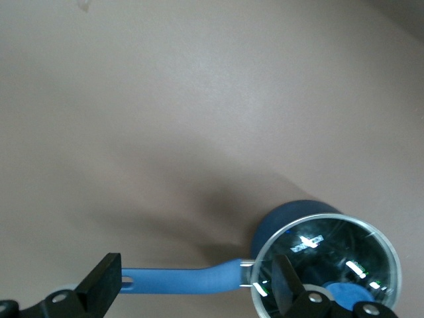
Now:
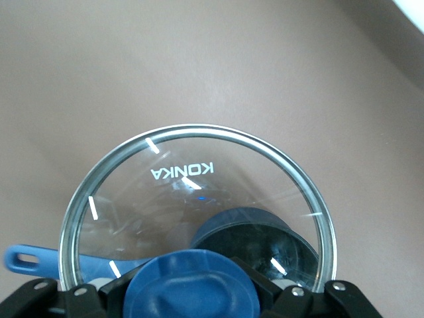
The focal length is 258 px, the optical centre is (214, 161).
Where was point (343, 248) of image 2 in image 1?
[395, 223]
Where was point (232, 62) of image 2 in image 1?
[264, 67]
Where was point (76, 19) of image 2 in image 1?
[109, 53]
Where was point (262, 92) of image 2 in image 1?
[296, 90]
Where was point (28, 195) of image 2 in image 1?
[94, 223]
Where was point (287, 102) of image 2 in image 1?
[321, 95]
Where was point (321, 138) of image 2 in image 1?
[359, 123]
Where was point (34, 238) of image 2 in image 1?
hidden
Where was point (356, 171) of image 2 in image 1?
[398, 149]
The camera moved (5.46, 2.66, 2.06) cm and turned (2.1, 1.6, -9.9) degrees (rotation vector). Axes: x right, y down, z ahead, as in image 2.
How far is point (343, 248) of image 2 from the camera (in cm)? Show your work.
In image 1: (395, 223)
Lens distortion: small
Corrected for the turn = (395, 223) rotated by (-2.1, -1.6, 9.9) degrees = (373, 261)
Disparity in x = 373 - 343 = 30 px
Pixels from centre = 373 - 214 = 159 px
Depth = (focal length * move right - pixels from centre * move ahead) / disparity = (258 * 5.46 - 159 * 2.06) / 30 = (1408.68 - 327.54) / 30 = 1081.14 / 30 = 36.0 cm
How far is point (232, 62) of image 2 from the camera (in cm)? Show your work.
In image 1: (264, 67)
Lens distortion: small
Corrected for the turn = (264, 67) rotated by (-2.1, -1.6, 9.9) degrees = (270, 87)
Disparity in x = 270 - 232 = 38 px
Pixels from centre = 270 - 214 = 56 px
Depth = (focal length * move right - pixels from centre * move ahead) / disparity = (258 * 5.46 - 56 * 2.06) / 38 = (1408.68 - 115.36) / 38 = 1293.32 / 38 = 34.0 cm
